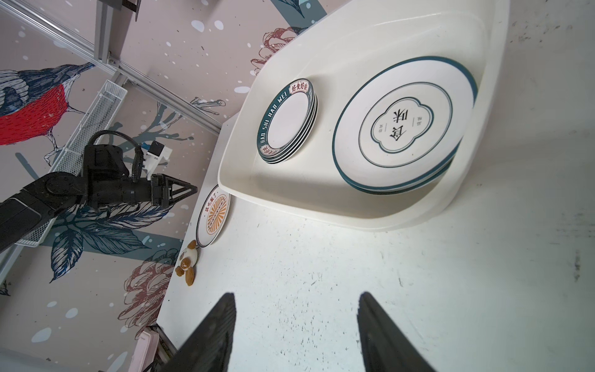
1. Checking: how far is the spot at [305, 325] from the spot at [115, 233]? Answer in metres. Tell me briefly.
~0.700 meters
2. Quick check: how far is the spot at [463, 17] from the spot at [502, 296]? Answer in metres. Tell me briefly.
It's about 0.305 meters.
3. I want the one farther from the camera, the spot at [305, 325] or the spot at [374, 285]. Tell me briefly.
The spot at [305, 325] is further away.
